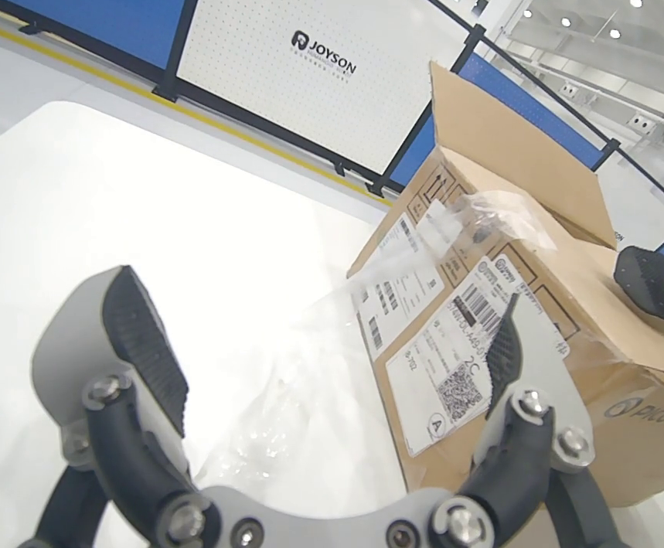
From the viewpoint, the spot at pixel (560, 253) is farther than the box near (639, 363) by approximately 83 millimetres.
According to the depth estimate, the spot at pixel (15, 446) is 157 millimetres from the camera.
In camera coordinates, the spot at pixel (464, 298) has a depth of 248 millimetres.
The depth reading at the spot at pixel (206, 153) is 1870 millimetres.
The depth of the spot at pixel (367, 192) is 2573 millimetres.
